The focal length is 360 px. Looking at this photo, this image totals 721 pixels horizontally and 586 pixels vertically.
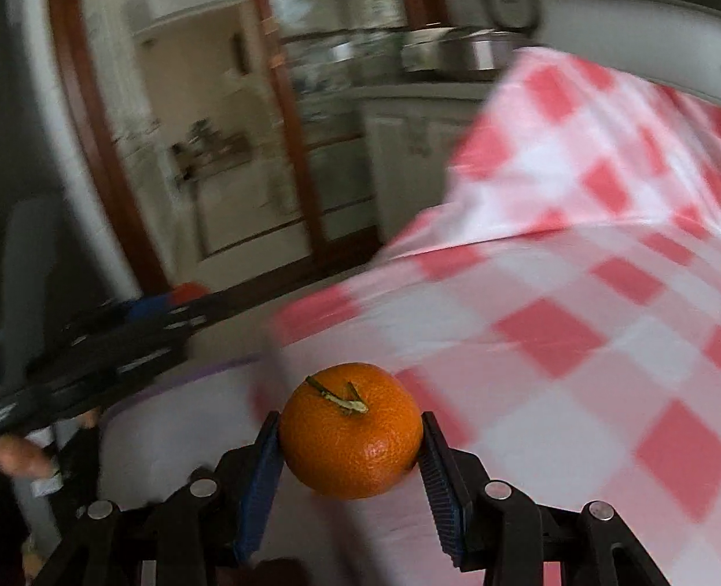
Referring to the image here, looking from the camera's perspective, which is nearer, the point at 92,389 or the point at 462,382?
the point at 92,389

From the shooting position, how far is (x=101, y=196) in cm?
104.3

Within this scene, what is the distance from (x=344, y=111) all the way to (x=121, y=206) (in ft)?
3.22

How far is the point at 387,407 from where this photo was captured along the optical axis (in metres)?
0.10

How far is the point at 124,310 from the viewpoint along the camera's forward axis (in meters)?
0.21

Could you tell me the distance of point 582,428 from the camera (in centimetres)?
13.6

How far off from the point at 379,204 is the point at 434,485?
1464 millimetres

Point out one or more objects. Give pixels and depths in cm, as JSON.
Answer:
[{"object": "white tray", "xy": [186, 430], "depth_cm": 37.1}]

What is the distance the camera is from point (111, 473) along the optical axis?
0.31m

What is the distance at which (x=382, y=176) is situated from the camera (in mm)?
1346

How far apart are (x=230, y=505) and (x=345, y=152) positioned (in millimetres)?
1565

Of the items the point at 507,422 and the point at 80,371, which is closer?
the point at 80,371

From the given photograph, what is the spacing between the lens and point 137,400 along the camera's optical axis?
1.240ft

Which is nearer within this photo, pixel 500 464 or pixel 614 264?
pixel 500 464

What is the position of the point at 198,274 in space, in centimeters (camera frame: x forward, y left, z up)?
(188.6, 91.7, 12.1)

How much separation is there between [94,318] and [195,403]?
0.24 meters

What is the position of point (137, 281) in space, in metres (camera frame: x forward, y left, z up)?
(1.272, 0.917, 0.073)

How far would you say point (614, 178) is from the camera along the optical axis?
0.29 meters
